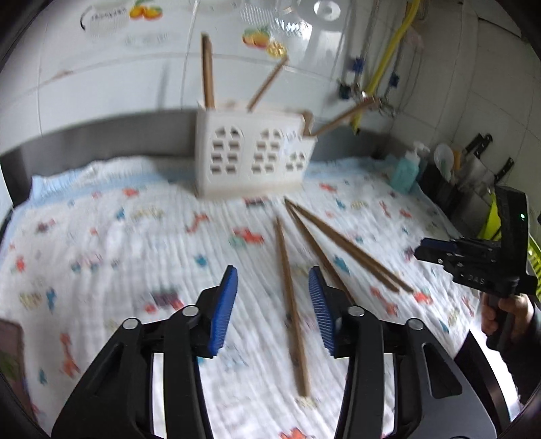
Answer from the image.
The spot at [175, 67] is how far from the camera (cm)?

27.2 cm

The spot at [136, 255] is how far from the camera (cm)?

20.5 cm

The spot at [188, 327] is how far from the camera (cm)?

6.5 cm

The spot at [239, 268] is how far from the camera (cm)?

23.0 cm

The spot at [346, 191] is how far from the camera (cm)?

43.0 cm

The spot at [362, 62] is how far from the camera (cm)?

36.2 cm

